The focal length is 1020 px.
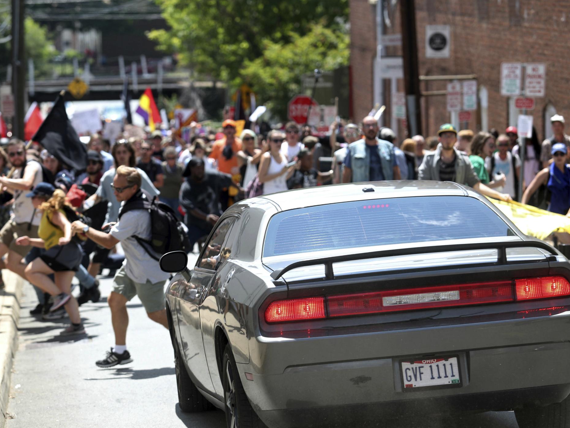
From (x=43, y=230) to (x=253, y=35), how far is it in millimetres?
44449

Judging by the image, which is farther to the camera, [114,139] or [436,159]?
[114,139]

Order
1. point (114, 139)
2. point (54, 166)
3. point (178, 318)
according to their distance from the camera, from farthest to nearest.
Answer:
point (114, 139), point (54, 166), point (178, 318)

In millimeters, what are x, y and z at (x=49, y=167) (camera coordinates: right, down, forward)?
(-3404, -665, 14800)

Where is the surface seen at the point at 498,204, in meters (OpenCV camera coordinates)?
(2.09, -0.09, 10.00)

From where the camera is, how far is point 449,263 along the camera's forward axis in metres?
5.02

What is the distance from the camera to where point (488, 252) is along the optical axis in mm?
5266

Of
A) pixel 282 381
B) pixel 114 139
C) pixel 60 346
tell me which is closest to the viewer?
pixel 282 381

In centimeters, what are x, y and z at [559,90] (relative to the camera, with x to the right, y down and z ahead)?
(550, -246, 2055)

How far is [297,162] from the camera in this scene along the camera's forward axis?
47.8ft

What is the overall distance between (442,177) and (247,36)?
44087mm

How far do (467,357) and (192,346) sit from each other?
2138 millimetres

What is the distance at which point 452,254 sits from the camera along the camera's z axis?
517 centimetres

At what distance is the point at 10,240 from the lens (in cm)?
1198

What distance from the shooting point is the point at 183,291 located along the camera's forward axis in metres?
6.83

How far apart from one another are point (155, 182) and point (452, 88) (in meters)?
7.77

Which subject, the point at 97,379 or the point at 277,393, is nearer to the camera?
the point at 277,393

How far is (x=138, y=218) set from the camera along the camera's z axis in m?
8.62

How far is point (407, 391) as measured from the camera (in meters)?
4.95

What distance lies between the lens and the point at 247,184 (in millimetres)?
15610

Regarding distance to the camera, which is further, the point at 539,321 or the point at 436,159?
the point at 436,159

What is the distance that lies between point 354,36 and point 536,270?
38.8 meters

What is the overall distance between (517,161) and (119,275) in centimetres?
915
